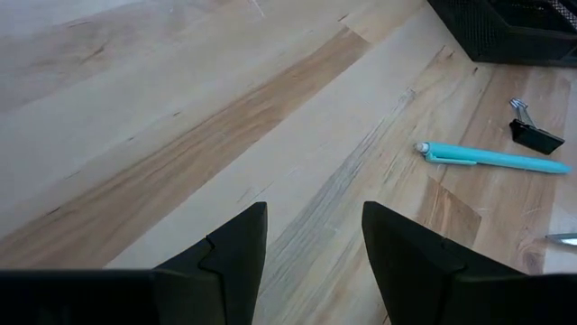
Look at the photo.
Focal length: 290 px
Query: How far is the teal pen beyond where the jaws currently end, along the gripper axis? Roughly is fine.
Result: 9 cm
Query: how far left or right do the fingers have to go to be in line with the black clip
Roughly is fine.
Result: right: 18 cm
Query: Do we move right or left to line up with the teal pen?
Result: right
Query: Distance the end effector must still advance to come level with the black clip? Roughly is fine.
Result: 13 cm
